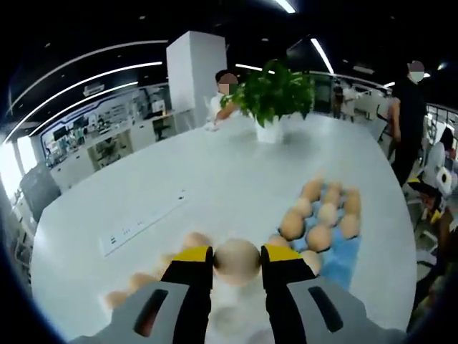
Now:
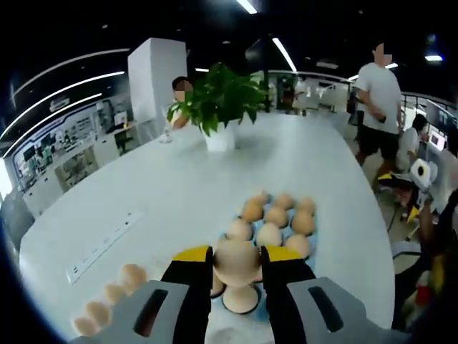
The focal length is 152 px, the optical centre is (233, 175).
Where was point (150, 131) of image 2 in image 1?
[189, 121]
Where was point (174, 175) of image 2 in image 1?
[226, 160]
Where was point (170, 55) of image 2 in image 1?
[210, 49]
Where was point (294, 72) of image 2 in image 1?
[331, 74]
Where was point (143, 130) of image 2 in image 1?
[181, 119]
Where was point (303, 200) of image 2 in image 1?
[351, 190]
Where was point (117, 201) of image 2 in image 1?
[166, 178]
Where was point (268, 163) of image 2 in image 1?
[314, 158]
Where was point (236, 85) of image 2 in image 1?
[289, 82]
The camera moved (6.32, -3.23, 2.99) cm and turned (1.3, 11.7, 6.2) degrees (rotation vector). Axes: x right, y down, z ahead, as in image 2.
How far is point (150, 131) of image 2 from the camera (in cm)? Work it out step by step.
Same point in image 1: (189, 121)
Lens distortion: too large to triangulate
Depth ≈ 269.6 cm
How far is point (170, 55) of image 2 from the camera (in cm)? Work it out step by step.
Same point in image 1: (210, 49)
Lens distortion: too large to triangulate
Depth ≈ 233.0 cm
